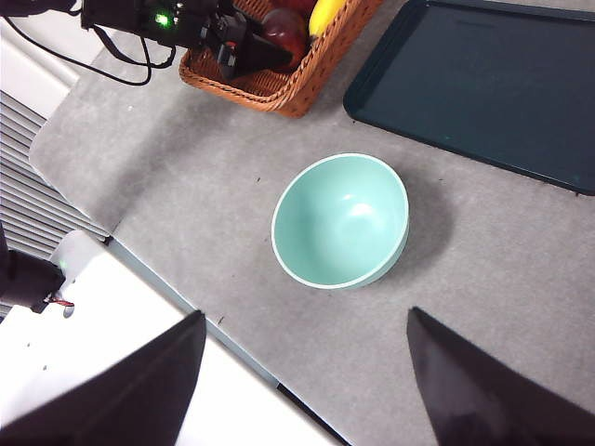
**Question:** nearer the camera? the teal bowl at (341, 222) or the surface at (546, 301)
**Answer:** the surface at (546, 301)

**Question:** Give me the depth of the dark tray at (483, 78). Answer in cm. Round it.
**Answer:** 39 cm

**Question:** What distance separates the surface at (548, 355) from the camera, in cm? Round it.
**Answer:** 29 cm

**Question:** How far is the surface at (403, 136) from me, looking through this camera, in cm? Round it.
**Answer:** 41 cm

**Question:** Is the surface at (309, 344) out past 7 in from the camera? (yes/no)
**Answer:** yes

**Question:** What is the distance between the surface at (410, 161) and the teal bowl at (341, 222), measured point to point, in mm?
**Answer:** 87 mm

